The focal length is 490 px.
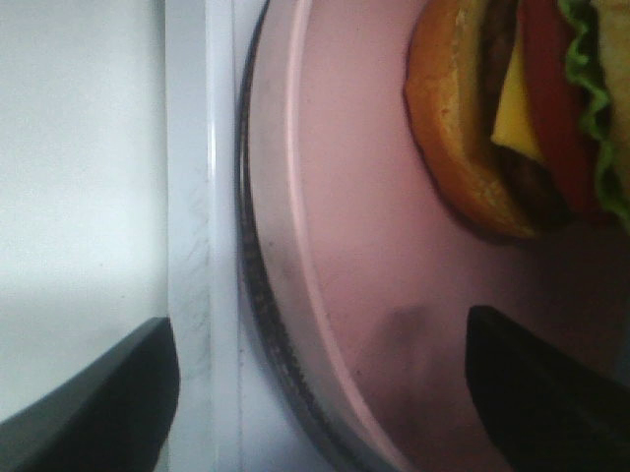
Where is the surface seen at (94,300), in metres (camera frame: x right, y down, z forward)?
(-0.068, 0.025, 0.153)

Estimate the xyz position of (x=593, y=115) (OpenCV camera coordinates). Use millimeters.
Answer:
(67, -25, 121)

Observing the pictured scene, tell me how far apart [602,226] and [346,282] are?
3.01 inches

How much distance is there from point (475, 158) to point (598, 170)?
34mm

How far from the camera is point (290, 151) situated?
0.312 feet

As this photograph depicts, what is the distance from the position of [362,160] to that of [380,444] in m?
0.08

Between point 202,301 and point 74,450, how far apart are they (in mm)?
61

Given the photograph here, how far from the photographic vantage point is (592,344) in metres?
0.21

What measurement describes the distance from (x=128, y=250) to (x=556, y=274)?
0.17m

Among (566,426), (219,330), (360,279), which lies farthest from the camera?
(360,279)

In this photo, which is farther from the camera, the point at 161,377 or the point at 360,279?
the point at 360,279

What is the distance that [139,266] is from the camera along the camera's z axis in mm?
162

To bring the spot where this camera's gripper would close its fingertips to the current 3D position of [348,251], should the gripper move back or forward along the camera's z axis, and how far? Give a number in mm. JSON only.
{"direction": "forward", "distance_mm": 31}

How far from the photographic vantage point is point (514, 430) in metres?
0.10

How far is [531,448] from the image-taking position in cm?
9.3

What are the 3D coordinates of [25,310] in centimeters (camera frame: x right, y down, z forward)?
(-8.3, 2.6, 14.1)

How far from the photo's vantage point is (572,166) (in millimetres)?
130

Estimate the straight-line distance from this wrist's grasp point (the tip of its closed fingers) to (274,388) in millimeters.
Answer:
29

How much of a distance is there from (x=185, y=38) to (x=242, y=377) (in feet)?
0.31

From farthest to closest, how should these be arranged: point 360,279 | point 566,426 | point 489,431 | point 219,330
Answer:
point 360,279 > point 219,330 > point 489,431 > point 566,426

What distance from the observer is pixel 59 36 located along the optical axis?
151mm

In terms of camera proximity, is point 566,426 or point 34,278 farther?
point 34,278

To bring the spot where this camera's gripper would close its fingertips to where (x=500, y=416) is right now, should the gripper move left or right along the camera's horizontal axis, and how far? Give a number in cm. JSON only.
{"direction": "right", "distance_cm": 3.8}

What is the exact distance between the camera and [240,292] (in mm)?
132

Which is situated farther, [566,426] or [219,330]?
[219,330]

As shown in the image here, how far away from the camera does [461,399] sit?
0.17 m

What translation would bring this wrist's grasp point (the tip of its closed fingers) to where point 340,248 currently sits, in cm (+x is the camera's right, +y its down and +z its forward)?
(0.7, -2.2, 2.8)
